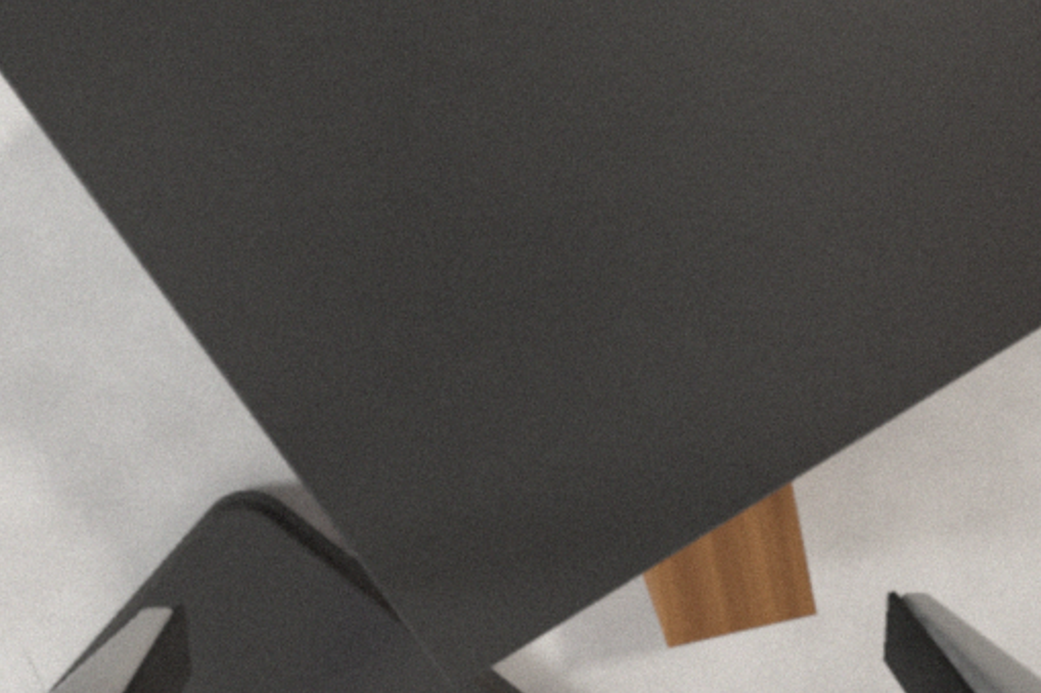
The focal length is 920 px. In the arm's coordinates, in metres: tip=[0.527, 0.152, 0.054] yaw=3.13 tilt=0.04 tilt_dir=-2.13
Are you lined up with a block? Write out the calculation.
Block: at (735, 575)
Spot straight below the gripper: (531, 586)
Error right in the image ~ 0.040 m
Error up in the image ~ -0.024 m
Image right, in the arm's axes = (cos(yaw), sin(yaw)) = (cos(3.13), sin(3.13)) = (-1.000, 0.012)
Image up, in the arm's axes = (-sin(yaw), cos(yaw)) = (-0.012, -1.000)
Move = error right * image right + error up * image up = 0.040 * (-1.000, 0.012) + (-0.024) * (-0.012, -1.000) = (-0.040, 0.024) m
Target = tip + move = (0.527, 0.152) + (-0.040, 0.024) = (0.487, 0.176) m
Length of the move = sqrt((-0.040)**2 + 0.024**2) = 0.047 m
Lined up (within 0.02 m)? 0.047 >= 0.02, so no
